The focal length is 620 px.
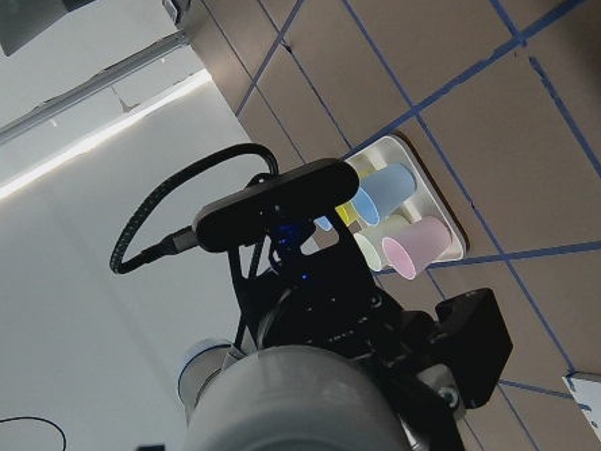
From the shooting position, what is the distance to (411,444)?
0.517ft

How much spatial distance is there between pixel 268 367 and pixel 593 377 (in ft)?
2.682

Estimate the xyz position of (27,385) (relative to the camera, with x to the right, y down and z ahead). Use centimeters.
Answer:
(-100.0, 58.7, 221.2)

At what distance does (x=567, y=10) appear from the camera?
58.3 centimetres

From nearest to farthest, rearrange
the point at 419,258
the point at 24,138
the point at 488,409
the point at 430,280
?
1. the point at 419,258
2. the point at 430,280
3. the point at 488,409
4. the point at 24,138

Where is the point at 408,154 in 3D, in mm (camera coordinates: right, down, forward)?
(159, -105, 944)

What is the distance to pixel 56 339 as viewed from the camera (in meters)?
2.251

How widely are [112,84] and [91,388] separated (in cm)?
128.5

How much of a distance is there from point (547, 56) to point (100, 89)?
108.5cm

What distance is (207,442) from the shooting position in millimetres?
132

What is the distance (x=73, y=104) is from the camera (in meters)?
1.414

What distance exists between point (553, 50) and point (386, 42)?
0.267m

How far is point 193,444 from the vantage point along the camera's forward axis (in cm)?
13.8

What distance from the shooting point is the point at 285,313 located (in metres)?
0.282

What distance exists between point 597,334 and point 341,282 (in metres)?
0.641

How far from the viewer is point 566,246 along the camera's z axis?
30.16 inches

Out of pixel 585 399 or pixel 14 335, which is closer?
pixel 585 399

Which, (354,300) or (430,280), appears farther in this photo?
(430,280)

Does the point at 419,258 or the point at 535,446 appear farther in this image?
the point at 535,446

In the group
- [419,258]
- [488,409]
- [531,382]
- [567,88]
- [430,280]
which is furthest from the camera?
[488,409]

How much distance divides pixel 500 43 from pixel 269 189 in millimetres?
470

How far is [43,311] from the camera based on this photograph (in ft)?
7.385

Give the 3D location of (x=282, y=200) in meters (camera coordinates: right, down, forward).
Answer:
(-0.009, -0.012, 0.301)
